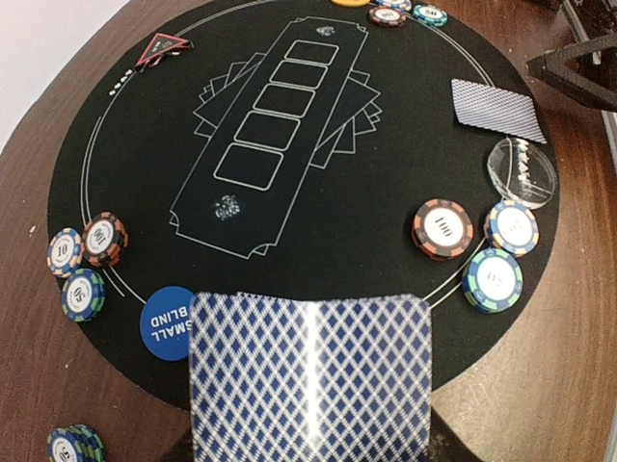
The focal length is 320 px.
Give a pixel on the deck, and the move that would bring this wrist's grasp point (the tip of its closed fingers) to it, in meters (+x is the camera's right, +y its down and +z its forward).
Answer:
(308,380), offset (-0.003, -0.024, -0.029)

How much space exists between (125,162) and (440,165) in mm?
258

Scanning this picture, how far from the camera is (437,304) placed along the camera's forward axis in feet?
0.617

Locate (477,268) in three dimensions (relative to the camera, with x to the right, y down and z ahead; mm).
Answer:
(100, 17, 185)

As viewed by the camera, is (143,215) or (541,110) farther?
(541,110)

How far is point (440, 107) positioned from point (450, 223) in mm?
113

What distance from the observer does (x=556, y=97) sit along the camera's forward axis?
0.252 meters

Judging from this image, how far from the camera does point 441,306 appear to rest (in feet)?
0.616

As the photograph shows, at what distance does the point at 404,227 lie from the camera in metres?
0.207

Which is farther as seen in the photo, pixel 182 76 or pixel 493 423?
pixel 182 76

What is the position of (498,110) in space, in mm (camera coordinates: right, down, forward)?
(161, -116, 241)

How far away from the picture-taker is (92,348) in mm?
189

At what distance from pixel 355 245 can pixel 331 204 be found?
0.033 metres

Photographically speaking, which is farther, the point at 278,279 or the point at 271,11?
the point at 271,11

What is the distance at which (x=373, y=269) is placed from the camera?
19.9cm

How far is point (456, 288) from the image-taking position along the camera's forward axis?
0.625 ft

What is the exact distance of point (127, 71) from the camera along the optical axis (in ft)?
0.962

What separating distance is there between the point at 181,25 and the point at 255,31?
11.2 centimetres
